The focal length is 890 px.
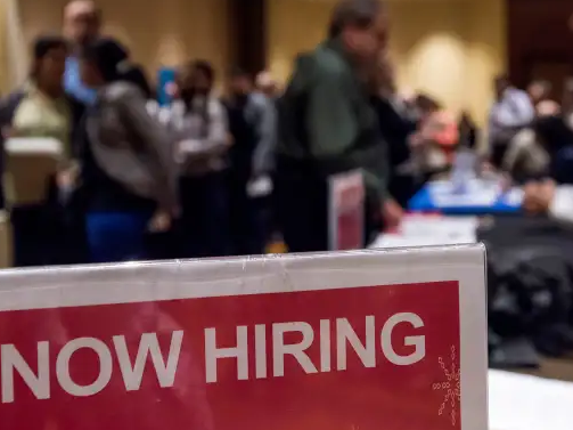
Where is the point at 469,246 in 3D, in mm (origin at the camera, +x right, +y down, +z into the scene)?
(134, 23, 656)

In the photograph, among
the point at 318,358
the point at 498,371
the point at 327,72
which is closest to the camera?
the point at 318,358

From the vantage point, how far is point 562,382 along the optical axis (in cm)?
114

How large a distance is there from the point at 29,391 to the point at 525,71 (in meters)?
11.1

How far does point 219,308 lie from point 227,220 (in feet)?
15.8

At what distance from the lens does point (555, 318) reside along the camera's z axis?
1361 mm

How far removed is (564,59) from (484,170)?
6680 mm

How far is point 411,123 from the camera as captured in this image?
14.4ft

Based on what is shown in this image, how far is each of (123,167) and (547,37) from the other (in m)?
9.02

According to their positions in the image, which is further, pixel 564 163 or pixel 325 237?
pixel 564 163

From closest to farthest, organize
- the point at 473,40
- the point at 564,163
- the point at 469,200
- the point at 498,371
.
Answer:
the point at 498,371 < the point at 469,200 < the point at 564,163 < the point at 473,40

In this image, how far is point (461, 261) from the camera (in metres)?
0.65

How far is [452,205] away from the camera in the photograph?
3436 mm

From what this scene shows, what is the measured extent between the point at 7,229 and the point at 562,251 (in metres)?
2.95

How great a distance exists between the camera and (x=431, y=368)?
0.64 m

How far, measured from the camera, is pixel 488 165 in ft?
17.9

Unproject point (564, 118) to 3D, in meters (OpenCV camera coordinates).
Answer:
(1.57, -0.55, 5.11)

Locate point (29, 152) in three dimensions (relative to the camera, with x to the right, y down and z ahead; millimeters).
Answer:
(-966, -235, 3285)

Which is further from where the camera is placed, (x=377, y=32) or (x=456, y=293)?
(x=377, y=32)

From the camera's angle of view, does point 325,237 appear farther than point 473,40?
No

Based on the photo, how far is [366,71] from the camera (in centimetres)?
274

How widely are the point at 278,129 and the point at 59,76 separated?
1067mm

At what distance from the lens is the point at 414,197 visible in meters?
4.00
